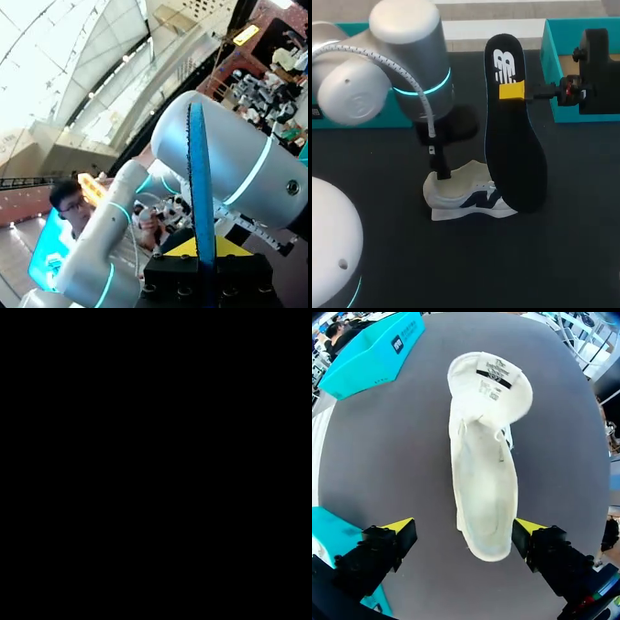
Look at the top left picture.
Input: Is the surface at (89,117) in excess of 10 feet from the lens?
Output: yes
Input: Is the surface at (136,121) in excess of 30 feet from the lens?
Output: no
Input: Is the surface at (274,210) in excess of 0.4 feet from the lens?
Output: yes
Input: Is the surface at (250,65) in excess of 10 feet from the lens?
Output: yes
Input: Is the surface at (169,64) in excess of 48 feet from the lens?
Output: no
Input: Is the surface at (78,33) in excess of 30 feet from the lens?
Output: no
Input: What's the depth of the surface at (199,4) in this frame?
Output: around 16.6 feet
